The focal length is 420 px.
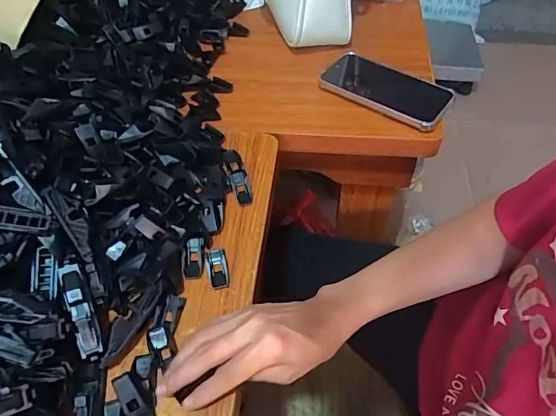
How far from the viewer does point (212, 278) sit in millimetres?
405

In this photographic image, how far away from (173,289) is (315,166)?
27.4 cm

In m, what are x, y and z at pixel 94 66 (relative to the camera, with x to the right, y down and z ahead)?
(-0.222, -0.172, 0.529)

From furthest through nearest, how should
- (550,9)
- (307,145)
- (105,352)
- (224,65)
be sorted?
(550,9), (224,65), (307,145), (105,352)

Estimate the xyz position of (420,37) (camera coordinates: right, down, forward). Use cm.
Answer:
(21.4, -25.6, 62.1)

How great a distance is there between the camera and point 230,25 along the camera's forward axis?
674 millimetres

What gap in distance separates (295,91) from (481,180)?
1.088 meters

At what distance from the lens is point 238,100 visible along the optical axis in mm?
564

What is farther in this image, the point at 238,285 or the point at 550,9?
the point at 550,9

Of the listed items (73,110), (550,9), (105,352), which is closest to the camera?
(105,352)

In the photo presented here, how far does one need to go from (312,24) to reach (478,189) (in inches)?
42.32

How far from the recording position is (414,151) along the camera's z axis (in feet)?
1.696

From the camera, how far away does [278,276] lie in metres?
0.638

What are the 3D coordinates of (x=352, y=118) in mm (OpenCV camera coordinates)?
(95, -114, 532)

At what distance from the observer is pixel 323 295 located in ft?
1.216

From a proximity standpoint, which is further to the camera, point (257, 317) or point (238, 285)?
point (238, 285)

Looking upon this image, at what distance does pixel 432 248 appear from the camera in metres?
0.388

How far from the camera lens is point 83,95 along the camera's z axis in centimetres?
48.0

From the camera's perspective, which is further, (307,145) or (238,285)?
(307,145)

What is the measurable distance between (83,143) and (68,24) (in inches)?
8.58

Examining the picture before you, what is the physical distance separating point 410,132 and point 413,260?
19.4cm

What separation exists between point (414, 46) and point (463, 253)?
36.1cm

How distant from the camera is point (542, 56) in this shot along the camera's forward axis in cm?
151.5
